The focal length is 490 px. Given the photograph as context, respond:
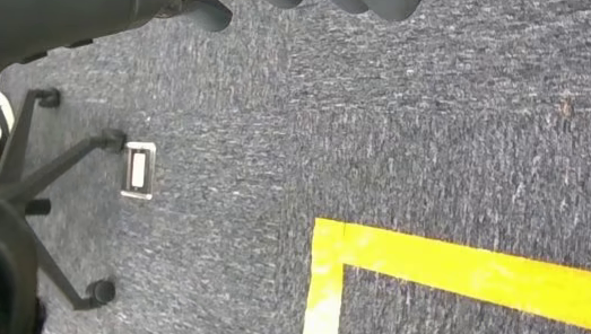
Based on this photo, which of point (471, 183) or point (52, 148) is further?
point (52, 148)

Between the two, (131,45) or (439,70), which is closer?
(439,70)

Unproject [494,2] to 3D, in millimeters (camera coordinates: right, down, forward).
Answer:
(228, -189, 551)

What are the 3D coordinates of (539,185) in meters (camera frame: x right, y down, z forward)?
(0.257, 0.019, 0.518)

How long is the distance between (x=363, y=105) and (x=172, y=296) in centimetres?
51.9

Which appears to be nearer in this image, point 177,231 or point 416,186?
point 416,186

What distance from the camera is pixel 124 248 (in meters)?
1.011

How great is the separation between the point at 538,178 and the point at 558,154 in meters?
0.033

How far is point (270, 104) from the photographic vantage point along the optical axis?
0.761m

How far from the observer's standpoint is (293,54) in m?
0.735

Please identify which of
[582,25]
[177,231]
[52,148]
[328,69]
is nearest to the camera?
[582,25]

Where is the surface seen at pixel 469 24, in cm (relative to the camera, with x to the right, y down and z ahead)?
(20.5, -16.9, 56.9)

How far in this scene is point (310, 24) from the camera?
71.8 centimetres

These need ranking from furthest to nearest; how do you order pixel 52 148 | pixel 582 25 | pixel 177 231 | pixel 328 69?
1. pixel 52 148
2. pixel 177 231
3. pixel 328 69
4. pixel 582 25

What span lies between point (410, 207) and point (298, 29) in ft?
1.038

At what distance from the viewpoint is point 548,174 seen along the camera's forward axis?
51.3 centimetres

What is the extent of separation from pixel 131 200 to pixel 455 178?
0.678 metres

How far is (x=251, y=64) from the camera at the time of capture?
2.601ft

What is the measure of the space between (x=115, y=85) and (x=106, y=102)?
4.8cm

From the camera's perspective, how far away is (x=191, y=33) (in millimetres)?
890

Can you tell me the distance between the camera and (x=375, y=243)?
639 millimetres

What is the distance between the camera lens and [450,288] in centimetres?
57.4

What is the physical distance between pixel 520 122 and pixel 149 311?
2.462 ft
